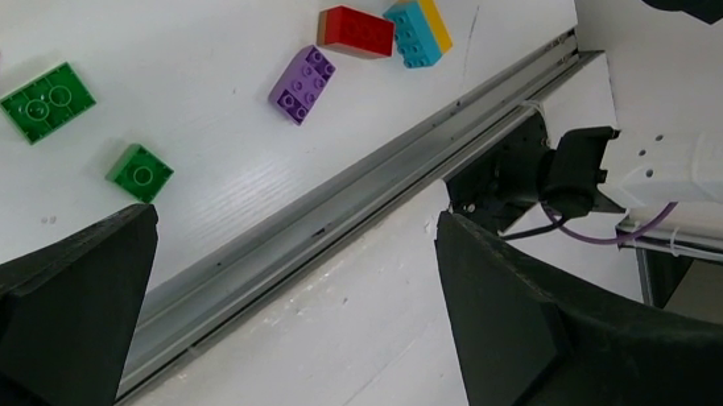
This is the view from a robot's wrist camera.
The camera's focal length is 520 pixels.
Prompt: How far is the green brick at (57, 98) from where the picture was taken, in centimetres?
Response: approx. 32.4cm

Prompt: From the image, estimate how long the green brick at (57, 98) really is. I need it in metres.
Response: approx. 0.045m

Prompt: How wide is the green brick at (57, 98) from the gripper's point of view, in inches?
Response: approx. 1.2in

